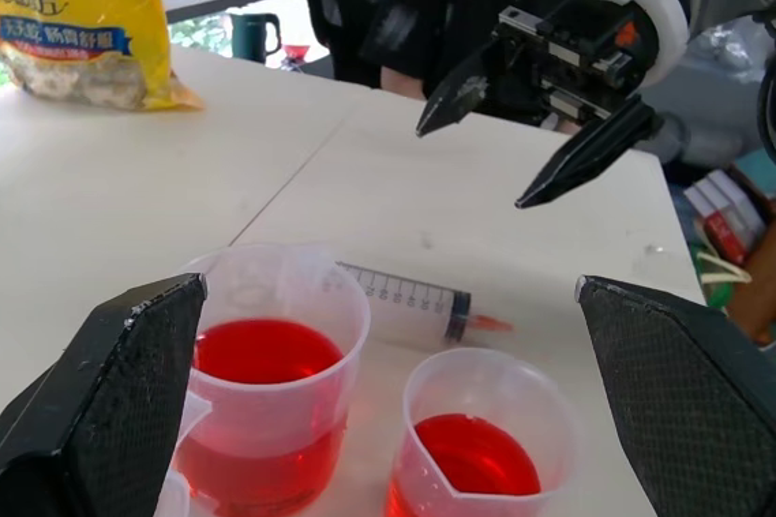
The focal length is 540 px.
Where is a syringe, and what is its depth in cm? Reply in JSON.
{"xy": [419, 315], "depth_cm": 36.0}
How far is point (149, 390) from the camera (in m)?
0.074
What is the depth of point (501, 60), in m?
0.292
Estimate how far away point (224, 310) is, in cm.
27.6
